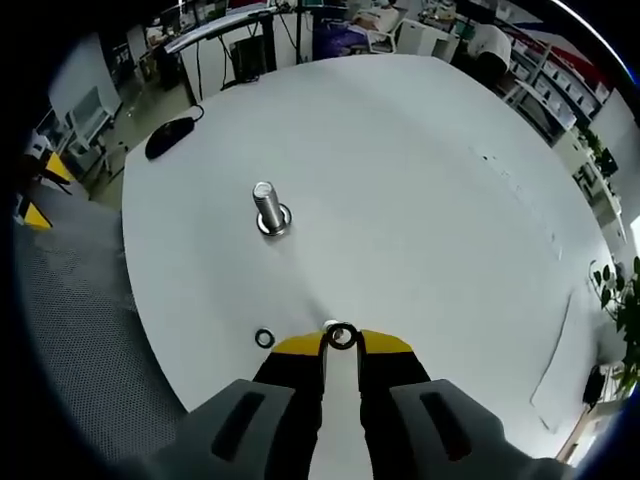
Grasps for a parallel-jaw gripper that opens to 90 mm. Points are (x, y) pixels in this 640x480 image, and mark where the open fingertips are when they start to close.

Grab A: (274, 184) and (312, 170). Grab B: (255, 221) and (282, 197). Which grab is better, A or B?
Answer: B

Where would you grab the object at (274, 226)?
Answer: [[249, 218], [290, 201]]

